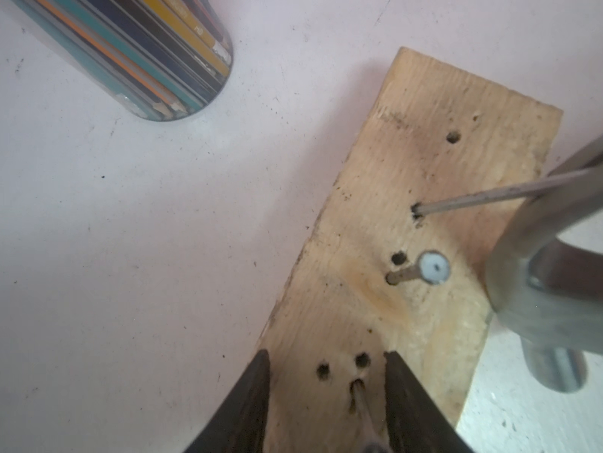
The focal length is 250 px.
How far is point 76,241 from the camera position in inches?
6.61

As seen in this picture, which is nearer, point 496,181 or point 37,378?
point 496,181

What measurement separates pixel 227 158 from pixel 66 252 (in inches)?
4.35

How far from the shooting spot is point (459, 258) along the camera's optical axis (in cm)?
9.7

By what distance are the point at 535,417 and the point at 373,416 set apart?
0.310 ft

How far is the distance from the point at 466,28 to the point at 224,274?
212mm

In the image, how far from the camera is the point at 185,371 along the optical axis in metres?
0.145

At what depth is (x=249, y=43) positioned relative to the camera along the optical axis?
175 millimetres

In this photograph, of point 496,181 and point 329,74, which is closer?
point 496,181

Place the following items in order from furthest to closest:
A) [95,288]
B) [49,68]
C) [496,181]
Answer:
[49,68]
[95,288]
[496,181]

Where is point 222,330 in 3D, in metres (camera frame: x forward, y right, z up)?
(0.146, -0.043, -0.054)

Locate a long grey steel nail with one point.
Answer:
(482, 194)

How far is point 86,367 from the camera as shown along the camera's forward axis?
154mm

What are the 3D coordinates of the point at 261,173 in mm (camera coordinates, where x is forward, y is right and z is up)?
(158, -23, 30)

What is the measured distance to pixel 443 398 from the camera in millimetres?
91

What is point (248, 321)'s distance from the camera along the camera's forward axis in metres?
0.145

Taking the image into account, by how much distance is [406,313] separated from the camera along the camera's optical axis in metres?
0.097

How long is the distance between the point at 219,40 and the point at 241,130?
0.050 m
